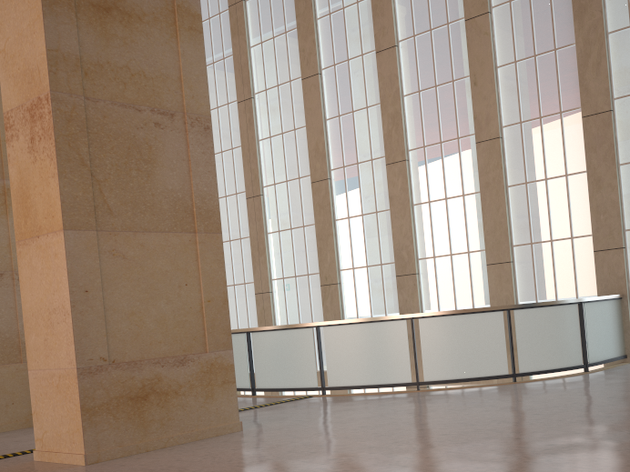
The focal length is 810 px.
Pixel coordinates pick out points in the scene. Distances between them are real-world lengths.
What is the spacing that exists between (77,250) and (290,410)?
6152 millimetres

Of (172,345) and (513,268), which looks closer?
(172,345)

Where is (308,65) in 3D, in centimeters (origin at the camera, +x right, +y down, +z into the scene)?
(-20, -569, 2785)

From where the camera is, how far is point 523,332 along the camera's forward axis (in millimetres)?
17838

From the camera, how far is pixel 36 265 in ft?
42.2

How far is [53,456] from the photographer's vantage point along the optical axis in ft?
41.1

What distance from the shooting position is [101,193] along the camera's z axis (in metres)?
12.9

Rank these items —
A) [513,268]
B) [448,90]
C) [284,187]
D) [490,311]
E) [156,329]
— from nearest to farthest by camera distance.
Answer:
[156,329] < [490,311] < [513,268] < [448,90] < [284,187]

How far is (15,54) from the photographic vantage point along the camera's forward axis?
43.3 feet

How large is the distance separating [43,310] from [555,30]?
1541 centimetres

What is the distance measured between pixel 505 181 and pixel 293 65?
31.2ft

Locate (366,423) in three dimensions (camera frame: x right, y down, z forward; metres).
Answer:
(0.87, 3.20, 13.50)

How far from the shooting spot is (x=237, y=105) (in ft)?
100

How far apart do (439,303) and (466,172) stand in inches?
156

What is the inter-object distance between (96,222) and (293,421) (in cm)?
507

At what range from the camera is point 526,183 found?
22.2 m

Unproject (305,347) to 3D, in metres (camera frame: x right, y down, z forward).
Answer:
(-0.23, 2.70, 19.31)

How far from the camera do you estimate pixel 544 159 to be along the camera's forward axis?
21.8 metres

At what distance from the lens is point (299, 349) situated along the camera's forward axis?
19.4m

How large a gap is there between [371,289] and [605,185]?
27.7 feet

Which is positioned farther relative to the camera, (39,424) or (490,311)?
(490,311)

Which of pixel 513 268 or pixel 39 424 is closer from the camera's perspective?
pixel 39 424

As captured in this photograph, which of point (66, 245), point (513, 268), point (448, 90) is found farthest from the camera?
point (448, 90)
